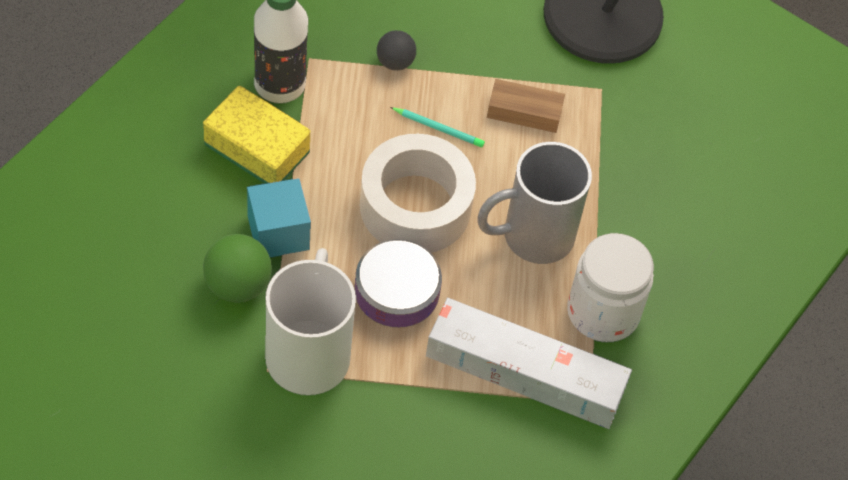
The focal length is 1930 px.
Measured from the camera, the sponge at 256,136 is 1.96 m away.
Of the surface at 823,364 and the box at 527,362, the one in front from the camera's view is the box at 527,362.
From the surface at 778,278 to the surface at 544,129 it is 0.29 m.
The 3D distance between the box at 527,362 and the surface at 647,282 comes to 0.14 m.
The range from the camera to the surface at 183,204 is 1.96 m.
The cube at 279,217 appears at a camera distance of 1.90 m.
In this image, the depth of the surface at 181,179 is roughly 1.98 m.
